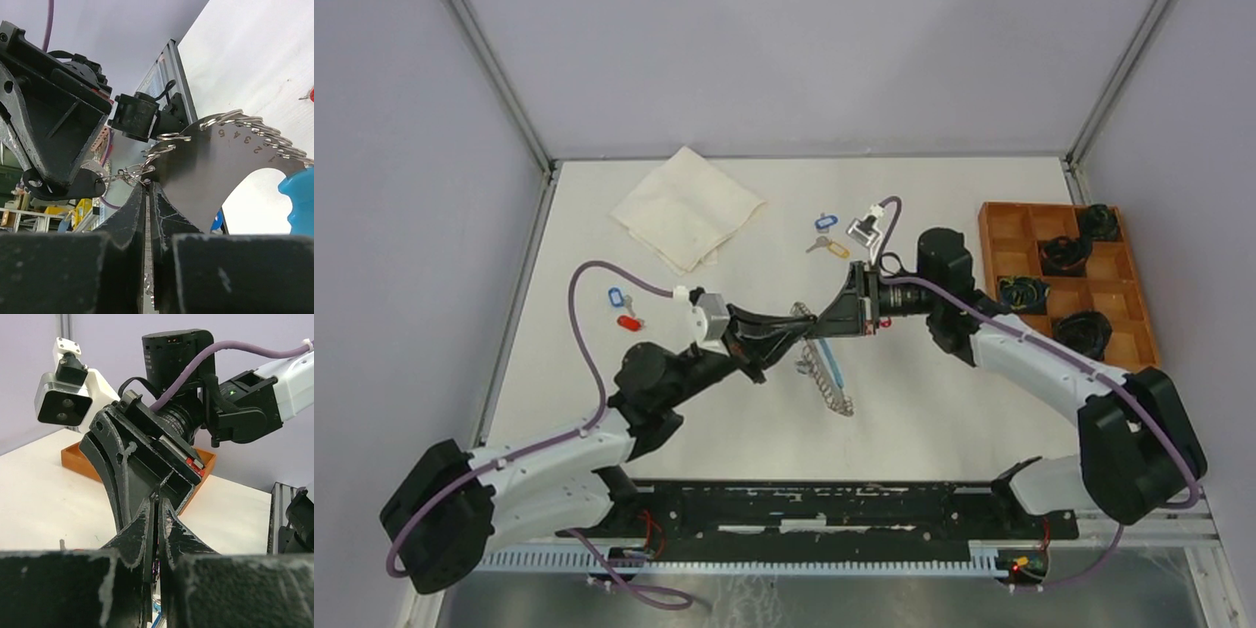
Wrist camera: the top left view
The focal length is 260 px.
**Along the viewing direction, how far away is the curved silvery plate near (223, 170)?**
17.5 centimetres

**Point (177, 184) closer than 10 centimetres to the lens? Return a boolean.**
False

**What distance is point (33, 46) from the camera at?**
18.3 centimetres

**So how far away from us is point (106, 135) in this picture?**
96.8 centimetres

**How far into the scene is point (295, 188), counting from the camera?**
19.0 centimetres

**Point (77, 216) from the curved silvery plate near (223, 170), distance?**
327.2 centimetres

